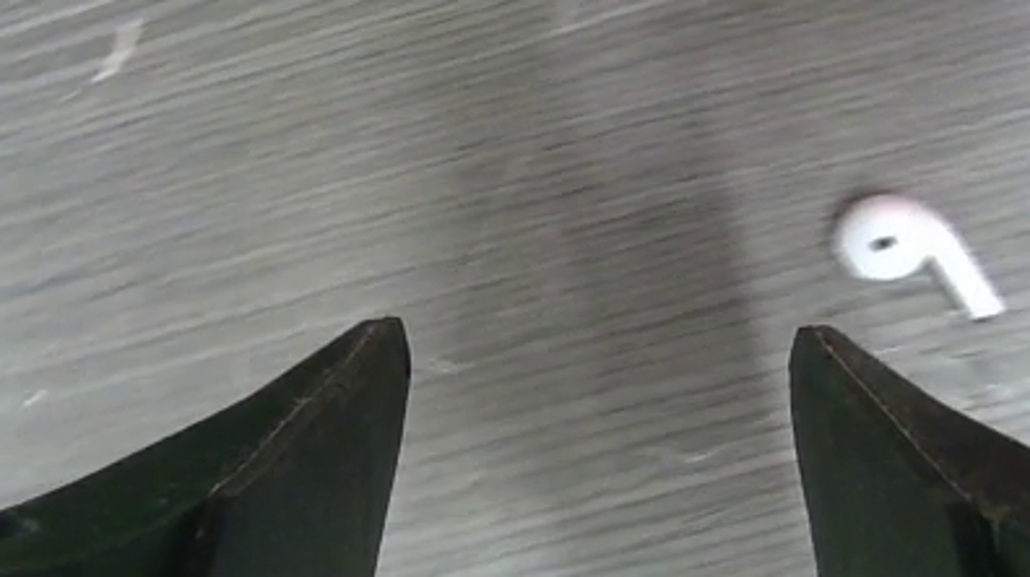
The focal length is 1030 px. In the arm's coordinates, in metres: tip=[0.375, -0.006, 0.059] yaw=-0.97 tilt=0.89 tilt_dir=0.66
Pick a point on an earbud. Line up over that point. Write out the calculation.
Earbud: at (888, 237)
Going straight down, the gripper lands at: (616, 322)
Offset right in the picture ≈ 0.051 m
Offset up in the picture ≈ 0.016 m
Picture right, in the arm's axes = (cos(yaw), sin(yaw)) = (cos(-0.97), sin(-0.97)) = (0.565, -0.825)
Picture up, in the arm's axes = (-sin(yaw), cos(yaw)) = (0.825, 0.565)
Move = offset right × picture right + offset up × picture up = 0.051 × (0.565, -0.825) + 0.016 × (0.825, 0.565) = (0.042, -0.033) m
Goal = tip + move = (0.375, -0.006) + (0.042, -0.033) = (0.417, -0.039) m
Distance to move = √(0.042² + (-0.033)²) = 0.053 m
Already lined up (within 0.02 m)? 0.053 ≥ 0.02, so no
